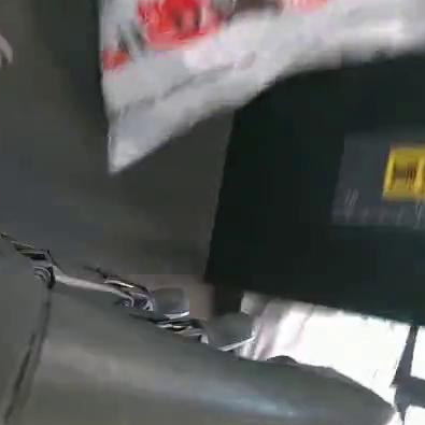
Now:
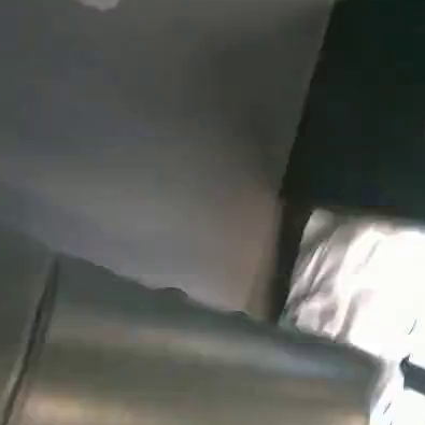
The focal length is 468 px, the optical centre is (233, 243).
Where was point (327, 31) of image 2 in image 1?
[236, 115]
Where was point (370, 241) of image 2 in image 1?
[300, 321]
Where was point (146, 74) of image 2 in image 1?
[38, 202]
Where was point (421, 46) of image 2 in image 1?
[318, 130]
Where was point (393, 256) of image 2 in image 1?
[326, 332]
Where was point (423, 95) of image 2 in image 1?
[325, 179]
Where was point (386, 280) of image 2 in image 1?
[324, 355]
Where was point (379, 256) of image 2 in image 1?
[311, 334]
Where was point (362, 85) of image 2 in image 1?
[270, 169]
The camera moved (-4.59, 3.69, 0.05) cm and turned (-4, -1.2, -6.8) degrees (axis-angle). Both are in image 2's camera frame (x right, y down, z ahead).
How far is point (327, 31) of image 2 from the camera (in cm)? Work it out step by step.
In image 1: (236, 115)
Lens distortion: small
Corrected for the turn = (236, 115) rotated by (4, 1.2, 6.8) degrees = (263, 81)
Disparity in x = 263 - 327 = -64 px
Pixels from centre = 263 - 233 = 30 px
Depth = (focal length × move right - pixels from centre × move ahead) / disparity = (468 × (-4.59) - 30 × 0.05) / (-64) = (-2148.12 - 1.5) / (-64) = -2149.62 / (-64) = 33.6 cm
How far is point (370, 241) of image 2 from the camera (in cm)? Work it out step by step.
In image 1: (300, 321)
Lens distortion: small
Corrected for the turn = (300, 321) rotated by (4, 1.2, 6.8) degrees = (302, 296)
Disparity in x = 302 - 370 = -68 px
Pixels from centre = 302 - 233 = 69 px
Depth = (focal length × move right - pixels from centre × move ahead) / disparity = (468 × (-4.59) - 69 × 0.05) / (-68) = (-2148.12 - 3.45) / (-68) = -2151.57 / (-68) = 31.6 cm
